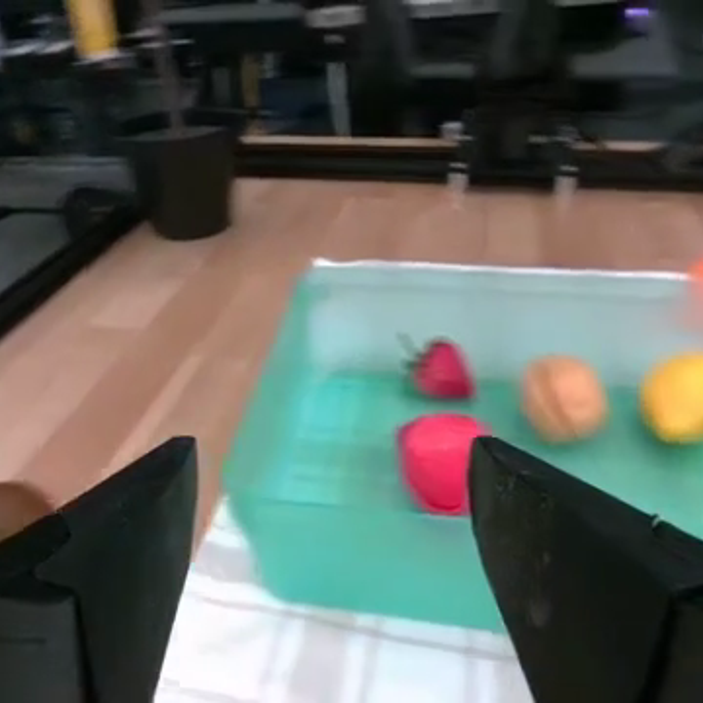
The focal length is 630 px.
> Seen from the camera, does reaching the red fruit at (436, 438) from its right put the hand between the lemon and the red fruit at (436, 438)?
yes
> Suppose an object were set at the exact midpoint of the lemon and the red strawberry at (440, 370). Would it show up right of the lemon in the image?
no
